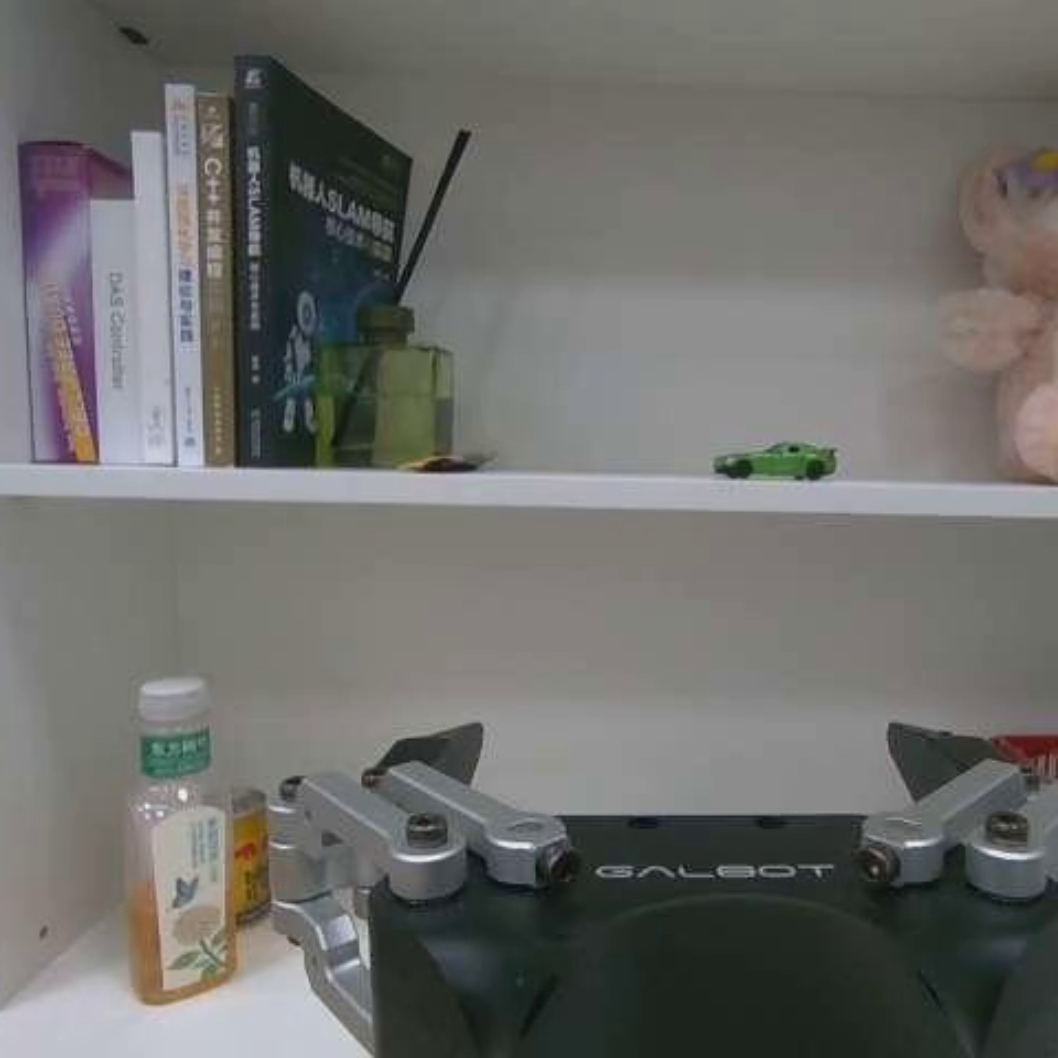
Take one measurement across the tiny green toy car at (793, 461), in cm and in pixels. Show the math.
True size ≈ 8.2 cm
Opposite edges: (715, 461), (836, 461)
Apparent size = 836 − 715 = 121 px
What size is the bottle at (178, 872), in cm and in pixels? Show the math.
True size ≈ 20.7 cm
Opposite edges: (171, 680), (184, 997)
Apparent size = √((184 − 171)² + (997 − 680)²) = 317 px
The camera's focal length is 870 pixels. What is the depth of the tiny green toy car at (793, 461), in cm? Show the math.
Depth = focal length × true size ÷ apparent size = 870 × 8.2 ÷ 121 = 59.0 cm
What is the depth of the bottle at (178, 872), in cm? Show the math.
Depth = focal length × true size ÷ apparent size = 870 × 20.7 ÷ 317 = 56.8 cm
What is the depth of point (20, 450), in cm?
55.5
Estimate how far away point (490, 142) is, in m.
0.72
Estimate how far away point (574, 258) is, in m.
0.74
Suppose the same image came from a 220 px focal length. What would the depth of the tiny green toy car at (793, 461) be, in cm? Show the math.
Depth = focal length × true size ÷ apparent size = 220 × 8.2 ÷ 121 = 14.9 cm
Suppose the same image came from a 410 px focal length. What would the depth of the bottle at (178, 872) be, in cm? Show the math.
Depth = focal length × true size ÷ apparent size = 410 × 20.7 ÷ 317 = 26.8 cm
